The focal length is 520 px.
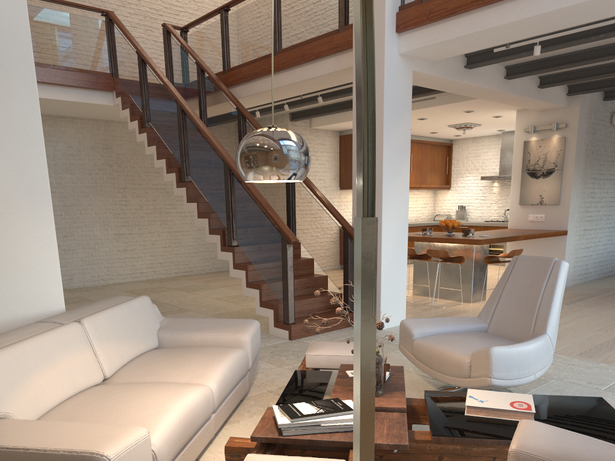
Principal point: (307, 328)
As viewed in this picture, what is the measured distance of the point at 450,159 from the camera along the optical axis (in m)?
12.5

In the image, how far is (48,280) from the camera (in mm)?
3510

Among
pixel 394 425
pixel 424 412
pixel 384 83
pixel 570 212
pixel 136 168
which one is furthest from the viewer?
pixel 136 168

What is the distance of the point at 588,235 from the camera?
8743 millimetres

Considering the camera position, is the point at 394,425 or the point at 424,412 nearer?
the point at 394,425

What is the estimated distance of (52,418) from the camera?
254 centimetres

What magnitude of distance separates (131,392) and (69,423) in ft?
1.75

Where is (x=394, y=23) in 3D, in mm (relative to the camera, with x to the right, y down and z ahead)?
(865, -3043, 5221)

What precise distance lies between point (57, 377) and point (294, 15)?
5.61m

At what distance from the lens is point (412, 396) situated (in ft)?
12.7

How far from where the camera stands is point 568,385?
159 inches

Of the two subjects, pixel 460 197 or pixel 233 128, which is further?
pixel 460 197

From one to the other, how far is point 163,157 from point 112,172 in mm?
2921

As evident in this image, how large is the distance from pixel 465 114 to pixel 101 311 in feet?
25.2

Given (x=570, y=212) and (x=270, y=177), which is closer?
(x=270, y=177)

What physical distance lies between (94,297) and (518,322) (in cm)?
666

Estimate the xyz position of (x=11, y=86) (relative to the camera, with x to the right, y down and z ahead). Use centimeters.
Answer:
(-180, -147, 319)

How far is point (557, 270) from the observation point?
142 inches

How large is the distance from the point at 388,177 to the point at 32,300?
368 centimetres

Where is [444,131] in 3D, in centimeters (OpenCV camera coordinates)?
(288, -413, 1100)

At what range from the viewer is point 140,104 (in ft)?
23.8

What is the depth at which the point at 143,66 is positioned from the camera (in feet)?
23.0

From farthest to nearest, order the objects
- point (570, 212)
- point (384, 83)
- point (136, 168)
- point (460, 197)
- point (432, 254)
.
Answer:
1. point (460, 197)
2. point (136, 168)
3. point (570, 212)
4. point (432, 254)
5. point (384, 83)
